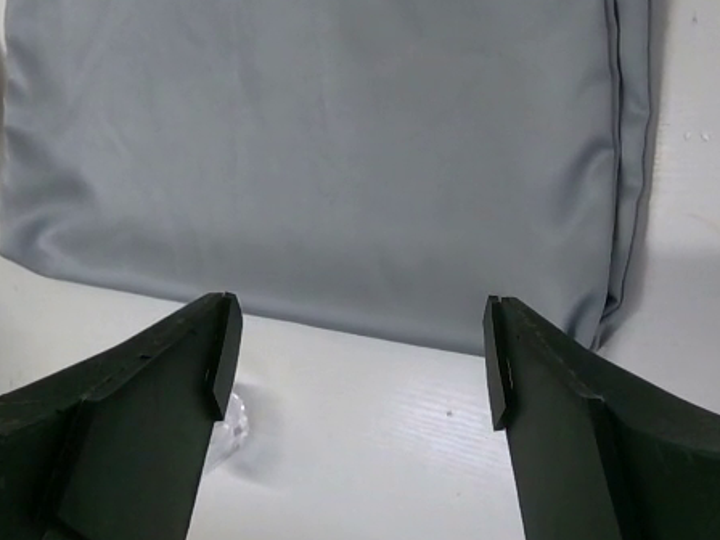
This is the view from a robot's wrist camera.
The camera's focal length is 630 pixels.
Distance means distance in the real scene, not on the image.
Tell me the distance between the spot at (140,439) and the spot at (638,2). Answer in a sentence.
In the real scene, the spot at (140,439) and the spot at (638,2) are separated by 0.244 m, point to point.
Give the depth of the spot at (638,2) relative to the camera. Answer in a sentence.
Looking through the camera, the spot at (638,2) is about 0.243 m away.
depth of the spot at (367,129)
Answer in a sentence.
The z-distance from the camera to the spot at (367,129) is 0.323 m.
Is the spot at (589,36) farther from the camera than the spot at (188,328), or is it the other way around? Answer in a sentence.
Of the pair the spot at (589,36) and the spot at (188,328), the one farther out is the spot at (589,36).
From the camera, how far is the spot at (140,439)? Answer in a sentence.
The spot at (140,439) appears at a camera distance of 0.100 m.
